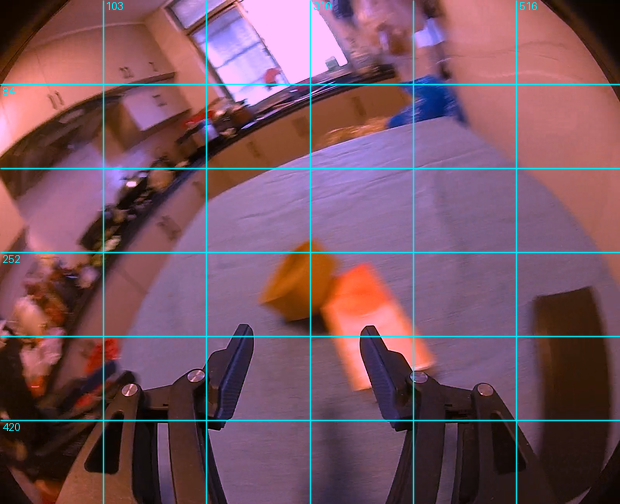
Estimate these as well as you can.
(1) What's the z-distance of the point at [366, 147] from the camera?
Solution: About 42.7 centimeters
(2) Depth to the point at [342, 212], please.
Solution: About 30.7 centimeters
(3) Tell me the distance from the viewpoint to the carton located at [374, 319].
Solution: About 15.9 centimeters
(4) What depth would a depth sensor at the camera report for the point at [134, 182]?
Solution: About 113.4 centimeters
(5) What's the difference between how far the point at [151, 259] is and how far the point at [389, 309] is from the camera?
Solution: About 85.1 centimeters
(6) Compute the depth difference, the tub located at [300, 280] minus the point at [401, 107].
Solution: About -98.6 centimeters
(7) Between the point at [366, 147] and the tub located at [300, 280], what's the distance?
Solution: About 37.9 centimeters
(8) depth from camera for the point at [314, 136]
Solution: About 140.3 centimeters
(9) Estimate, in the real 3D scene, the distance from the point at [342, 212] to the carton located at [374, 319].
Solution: About 18.4 centimeters
